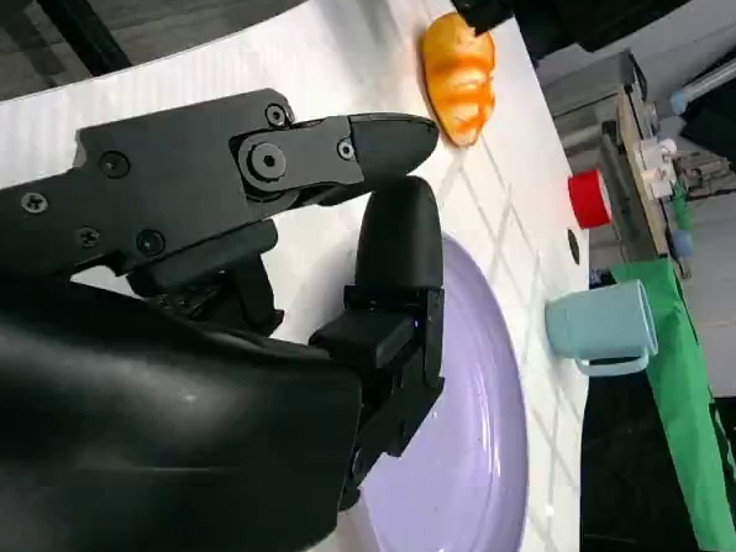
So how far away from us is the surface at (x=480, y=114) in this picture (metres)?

0.393 m

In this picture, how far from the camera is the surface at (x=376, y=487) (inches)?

9.0 in

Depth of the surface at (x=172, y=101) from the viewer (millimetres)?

187 mm

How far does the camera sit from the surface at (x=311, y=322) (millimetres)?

227 mm

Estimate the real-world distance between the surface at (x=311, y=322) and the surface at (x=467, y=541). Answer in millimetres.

169 mm

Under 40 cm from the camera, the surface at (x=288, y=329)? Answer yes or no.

yes

